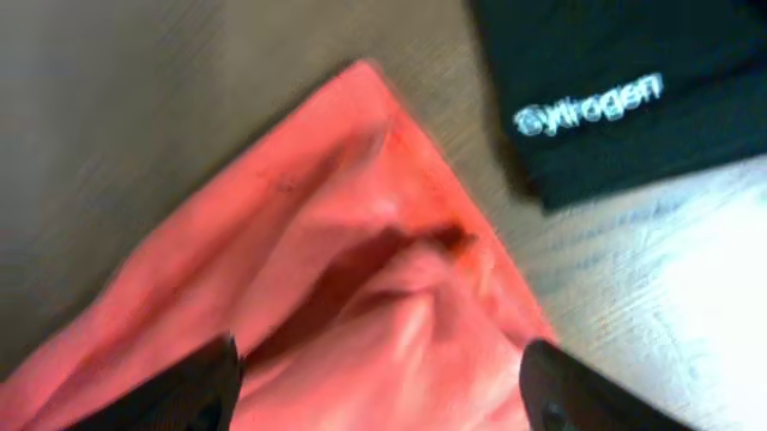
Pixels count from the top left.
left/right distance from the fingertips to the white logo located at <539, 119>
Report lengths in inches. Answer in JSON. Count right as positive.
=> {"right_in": 2.3}
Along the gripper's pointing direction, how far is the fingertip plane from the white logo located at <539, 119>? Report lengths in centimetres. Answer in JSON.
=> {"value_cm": 7.4}
